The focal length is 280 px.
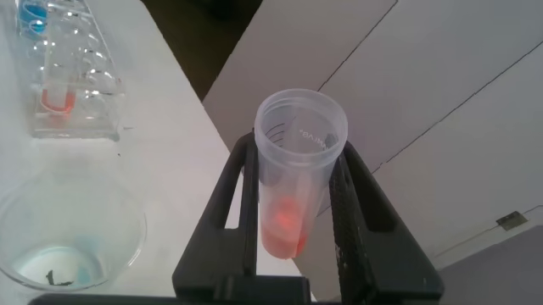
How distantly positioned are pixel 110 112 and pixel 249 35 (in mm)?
973

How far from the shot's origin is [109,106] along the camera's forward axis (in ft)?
1.026

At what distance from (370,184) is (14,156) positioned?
1.065ft

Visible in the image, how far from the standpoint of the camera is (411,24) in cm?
90.1

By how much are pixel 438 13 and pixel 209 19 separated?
8.484ft

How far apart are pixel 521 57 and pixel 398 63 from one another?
31.7 centimetres

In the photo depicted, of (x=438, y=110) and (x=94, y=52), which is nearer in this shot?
(x=94, y=52)

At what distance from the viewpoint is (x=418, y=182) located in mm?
821

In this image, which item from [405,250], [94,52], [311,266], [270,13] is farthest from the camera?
[270,13]

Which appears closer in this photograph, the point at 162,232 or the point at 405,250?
the point at 405,250

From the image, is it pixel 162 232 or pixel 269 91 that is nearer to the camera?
pixel 162 232

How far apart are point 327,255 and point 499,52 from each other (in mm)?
823

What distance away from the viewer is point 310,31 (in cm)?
105.8

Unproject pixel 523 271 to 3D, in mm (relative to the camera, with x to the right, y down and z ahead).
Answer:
(645, 294, 692)

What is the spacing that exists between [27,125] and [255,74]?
1.010 m

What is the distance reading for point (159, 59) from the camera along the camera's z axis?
0.501 m

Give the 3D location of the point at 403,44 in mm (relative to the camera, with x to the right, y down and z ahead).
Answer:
(451, -374, 920)

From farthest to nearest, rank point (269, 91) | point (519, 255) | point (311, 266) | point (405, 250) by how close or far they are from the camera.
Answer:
point (269, 91), point (311, 266), point (519, 255), point (405, 250)

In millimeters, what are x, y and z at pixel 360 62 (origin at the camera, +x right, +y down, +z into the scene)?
(334, -343, 1010)

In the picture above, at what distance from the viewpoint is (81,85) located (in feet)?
0.916

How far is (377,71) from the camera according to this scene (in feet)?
3.215

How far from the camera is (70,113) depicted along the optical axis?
29.2cm

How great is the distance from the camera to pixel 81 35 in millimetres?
326
